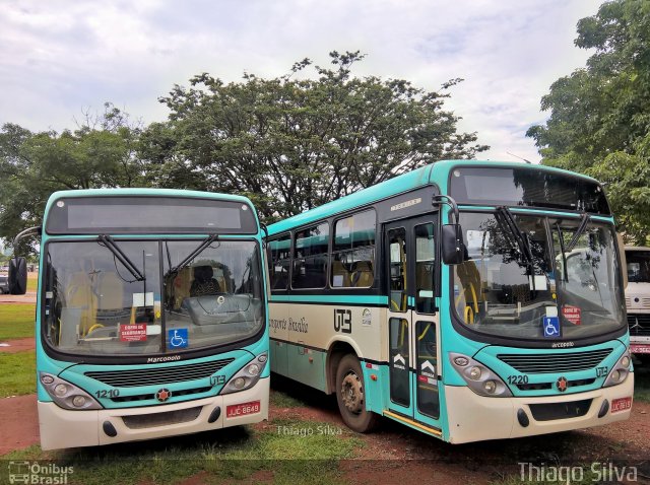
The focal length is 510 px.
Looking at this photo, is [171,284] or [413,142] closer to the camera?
[171,284]

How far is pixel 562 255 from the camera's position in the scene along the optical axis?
511 centimetres

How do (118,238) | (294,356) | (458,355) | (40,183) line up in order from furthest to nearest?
(40,183)
(294,356)
(118,238)
(458,355)

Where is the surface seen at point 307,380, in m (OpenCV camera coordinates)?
(-0.27, 2.14, 7.93)

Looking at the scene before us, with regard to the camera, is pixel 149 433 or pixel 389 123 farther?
pixel 389 123

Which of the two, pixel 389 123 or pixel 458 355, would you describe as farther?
pixel 389 123

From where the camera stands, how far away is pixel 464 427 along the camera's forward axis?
4.58 meters

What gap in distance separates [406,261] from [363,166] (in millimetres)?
13715

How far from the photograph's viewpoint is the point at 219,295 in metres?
5.90

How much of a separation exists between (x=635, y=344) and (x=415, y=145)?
1233cm

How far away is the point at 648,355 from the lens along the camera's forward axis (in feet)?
32.2

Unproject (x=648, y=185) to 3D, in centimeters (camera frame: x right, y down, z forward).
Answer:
(500, -89, 794)

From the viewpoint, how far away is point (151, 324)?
5.42 m

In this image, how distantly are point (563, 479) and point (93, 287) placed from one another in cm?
494

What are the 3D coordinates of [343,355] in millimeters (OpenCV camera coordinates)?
(257, 1546, 7020)

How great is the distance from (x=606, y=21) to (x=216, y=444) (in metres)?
11.2

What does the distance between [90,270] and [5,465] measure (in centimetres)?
227

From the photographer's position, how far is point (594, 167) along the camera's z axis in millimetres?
8688

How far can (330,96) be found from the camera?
19.4 m

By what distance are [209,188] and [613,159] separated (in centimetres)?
1402

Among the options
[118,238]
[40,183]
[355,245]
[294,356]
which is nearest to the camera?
[118,238]

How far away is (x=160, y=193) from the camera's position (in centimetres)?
588

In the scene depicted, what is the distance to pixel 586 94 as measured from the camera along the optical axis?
10289mm
